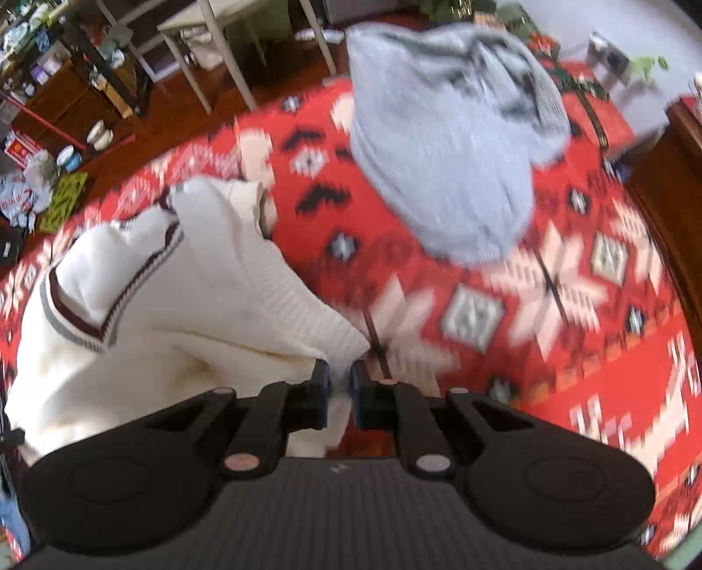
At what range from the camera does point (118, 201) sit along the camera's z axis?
0.286 m

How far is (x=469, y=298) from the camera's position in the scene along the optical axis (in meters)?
0.192

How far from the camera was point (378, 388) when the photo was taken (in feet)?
0.307

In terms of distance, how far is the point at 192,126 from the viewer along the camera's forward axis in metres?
1.017

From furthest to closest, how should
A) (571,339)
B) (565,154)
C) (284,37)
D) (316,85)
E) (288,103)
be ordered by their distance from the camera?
(284,37) → (316,85) → (288,103) → (565,154) → (571,339)

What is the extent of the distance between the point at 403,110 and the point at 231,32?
123.6cm

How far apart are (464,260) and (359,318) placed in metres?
0.075

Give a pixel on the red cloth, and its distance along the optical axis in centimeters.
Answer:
(571, 351), 16.9 centimeters

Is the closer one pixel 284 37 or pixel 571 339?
pixel 571 339

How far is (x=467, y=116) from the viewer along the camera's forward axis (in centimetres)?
18.2

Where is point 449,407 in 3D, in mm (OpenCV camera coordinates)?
(29, 31, 80)

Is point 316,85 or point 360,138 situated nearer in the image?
point 360,138

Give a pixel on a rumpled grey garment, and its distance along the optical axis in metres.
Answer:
[448, 145], 0.185 metres

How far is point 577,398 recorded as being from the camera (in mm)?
159

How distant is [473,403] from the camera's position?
0.077 meters

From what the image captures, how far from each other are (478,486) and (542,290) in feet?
0.584

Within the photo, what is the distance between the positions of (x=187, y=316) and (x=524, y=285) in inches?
8.06

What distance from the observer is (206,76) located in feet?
3.679

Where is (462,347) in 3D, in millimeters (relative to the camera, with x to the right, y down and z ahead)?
(74, 34, 184)
